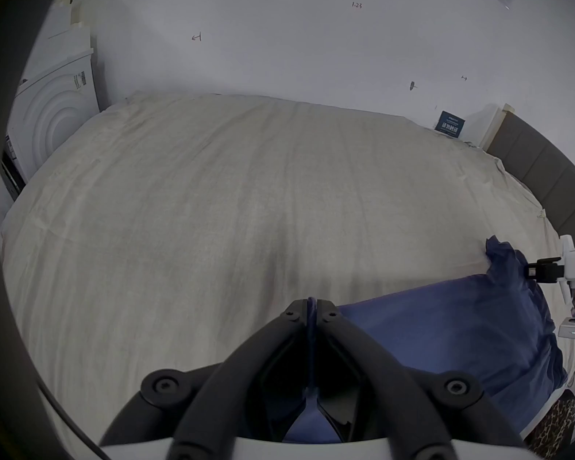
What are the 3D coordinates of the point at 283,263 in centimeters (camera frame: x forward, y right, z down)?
(26.8, -0.6, 4.3)

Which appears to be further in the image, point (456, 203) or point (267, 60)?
point (267, 60)

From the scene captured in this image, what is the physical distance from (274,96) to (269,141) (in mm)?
496

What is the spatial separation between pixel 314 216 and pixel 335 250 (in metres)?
0.07

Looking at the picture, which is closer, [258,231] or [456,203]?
[258,231]

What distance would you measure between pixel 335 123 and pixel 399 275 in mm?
523

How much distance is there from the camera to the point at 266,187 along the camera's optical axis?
1.156ft

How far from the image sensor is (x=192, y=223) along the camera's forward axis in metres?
0.29

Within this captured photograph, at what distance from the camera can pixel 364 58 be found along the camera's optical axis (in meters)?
0.61

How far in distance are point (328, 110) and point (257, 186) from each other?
52.9cm

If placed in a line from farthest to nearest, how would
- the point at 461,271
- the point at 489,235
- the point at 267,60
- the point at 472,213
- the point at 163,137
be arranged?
the point at 267,60 > the point at 163,137 > the point at 472,213 > the point at 489,235 > the point at 461,271

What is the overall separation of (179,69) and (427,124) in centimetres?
124.2

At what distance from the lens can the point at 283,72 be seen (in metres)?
0.70

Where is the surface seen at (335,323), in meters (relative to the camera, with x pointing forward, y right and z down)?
(0.086, 0.021, 0.043)

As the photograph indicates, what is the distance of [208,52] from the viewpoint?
626 millimetres

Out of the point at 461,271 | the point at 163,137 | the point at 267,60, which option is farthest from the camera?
the point at 267,60

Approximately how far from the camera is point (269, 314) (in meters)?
0.23

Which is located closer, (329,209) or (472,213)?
(329,209)

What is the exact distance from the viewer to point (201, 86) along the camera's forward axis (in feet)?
2.46

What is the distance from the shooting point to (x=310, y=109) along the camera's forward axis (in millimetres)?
662

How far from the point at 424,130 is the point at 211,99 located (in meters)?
0.92

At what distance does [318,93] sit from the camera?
29.83 inches

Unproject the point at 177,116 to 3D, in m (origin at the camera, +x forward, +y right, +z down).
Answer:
(0.532, -0.357, -0.343)
